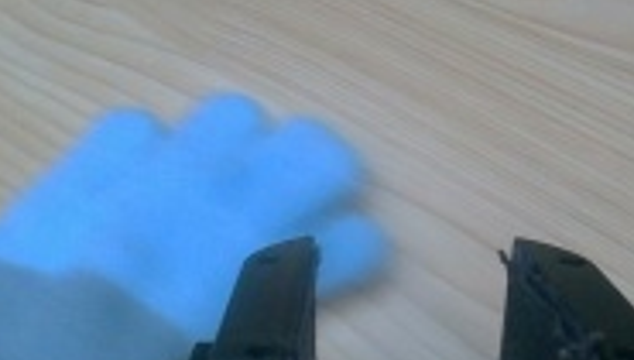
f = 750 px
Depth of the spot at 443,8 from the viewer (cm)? 24.6
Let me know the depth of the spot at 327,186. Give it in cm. 19.1
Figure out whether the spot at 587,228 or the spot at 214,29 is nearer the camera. spot at 587,228
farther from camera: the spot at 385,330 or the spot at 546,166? spot at 546,166
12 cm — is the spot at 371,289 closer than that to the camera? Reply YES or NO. NO.
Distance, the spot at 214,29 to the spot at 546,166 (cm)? 11.1
